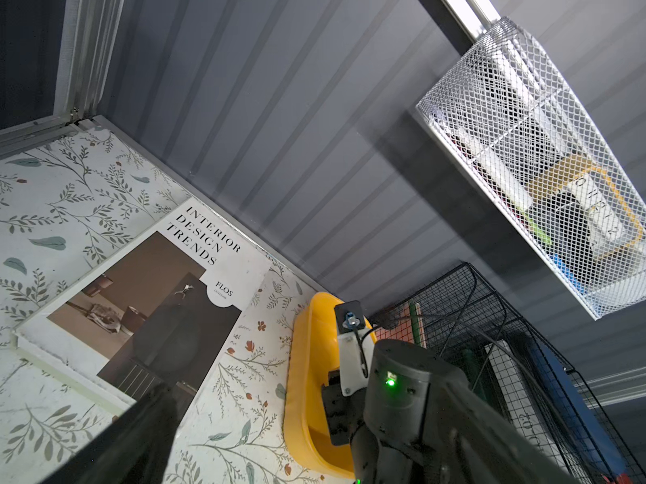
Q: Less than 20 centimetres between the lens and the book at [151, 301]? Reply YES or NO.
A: NO
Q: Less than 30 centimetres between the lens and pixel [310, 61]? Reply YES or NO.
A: NO
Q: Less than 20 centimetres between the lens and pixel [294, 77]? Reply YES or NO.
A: NO
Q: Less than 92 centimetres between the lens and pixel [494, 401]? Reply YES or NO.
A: YES
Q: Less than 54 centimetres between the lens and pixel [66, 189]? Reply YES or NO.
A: YES
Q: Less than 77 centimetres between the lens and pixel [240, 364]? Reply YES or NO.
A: YES
